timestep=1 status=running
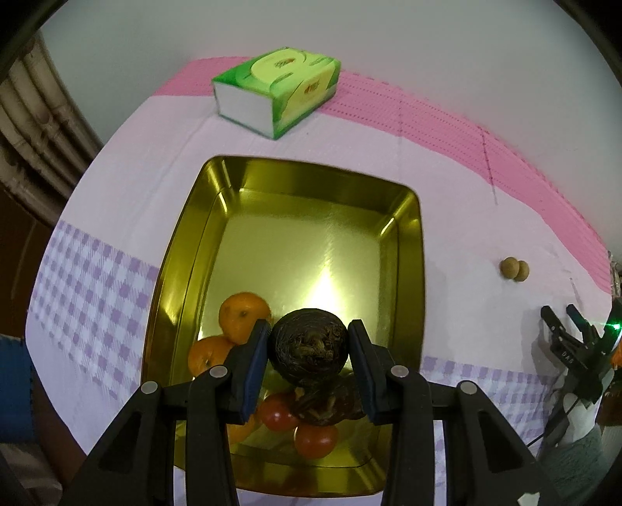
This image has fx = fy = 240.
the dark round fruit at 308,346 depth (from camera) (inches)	4.2
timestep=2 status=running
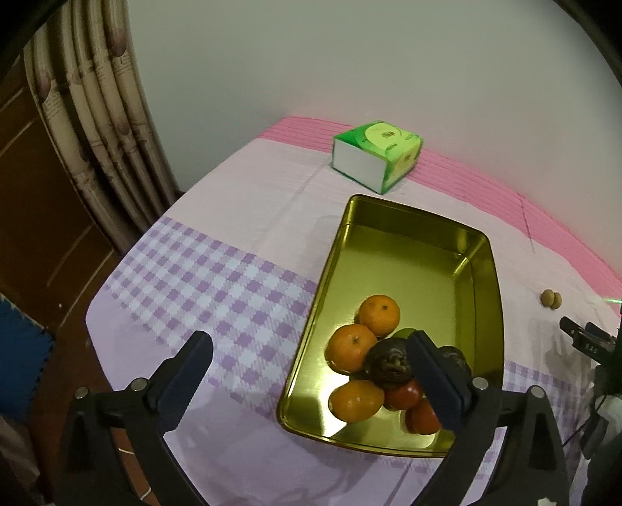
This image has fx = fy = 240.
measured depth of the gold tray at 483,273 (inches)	8.7
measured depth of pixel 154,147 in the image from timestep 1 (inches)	9.1
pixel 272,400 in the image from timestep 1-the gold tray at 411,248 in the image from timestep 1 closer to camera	pixel 272,400 in the image from timestep 1
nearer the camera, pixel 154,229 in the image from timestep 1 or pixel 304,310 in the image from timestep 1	pixel 304,310 in the image from timestep 1
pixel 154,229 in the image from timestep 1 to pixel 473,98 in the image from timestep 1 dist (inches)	19.5
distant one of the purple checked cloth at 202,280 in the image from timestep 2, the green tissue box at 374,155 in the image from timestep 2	green tissue box
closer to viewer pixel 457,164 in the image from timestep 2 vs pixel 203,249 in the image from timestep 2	pixel 203,249 in the image from timestep 2
